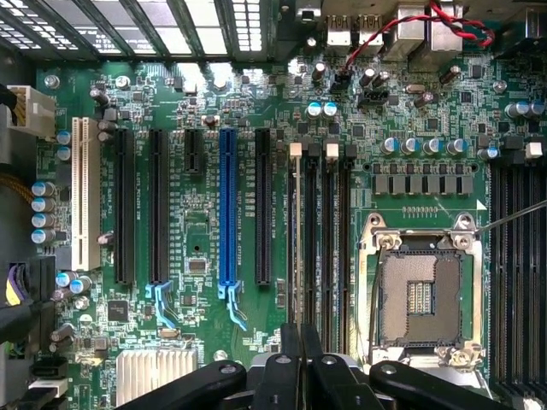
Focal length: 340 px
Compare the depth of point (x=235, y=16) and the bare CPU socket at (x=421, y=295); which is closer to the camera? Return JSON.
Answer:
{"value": "point (x=235, y=16)"}
